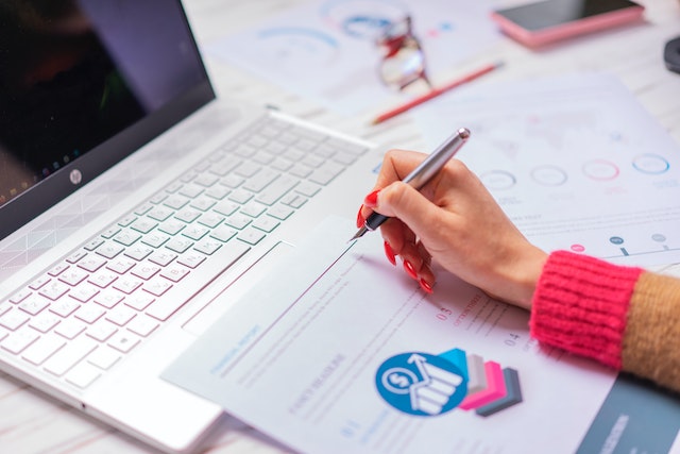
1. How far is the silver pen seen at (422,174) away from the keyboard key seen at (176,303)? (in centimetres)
The silver pen seen at (422,174) and the keyboard key seen at (176,303) are 20.4 centimetres apart.
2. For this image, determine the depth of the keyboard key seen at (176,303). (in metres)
From where the picture was taken, the keyboard key seen at (176,303) is about 0.781 metres away.
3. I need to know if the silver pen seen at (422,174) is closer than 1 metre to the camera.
Yes.
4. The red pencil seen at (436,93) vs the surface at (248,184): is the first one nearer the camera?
No.
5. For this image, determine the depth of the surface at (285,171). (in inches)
The surface at (285,171) sits 36.4 inches from the camera.
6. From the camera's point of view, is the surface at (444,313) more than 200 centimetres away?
No.
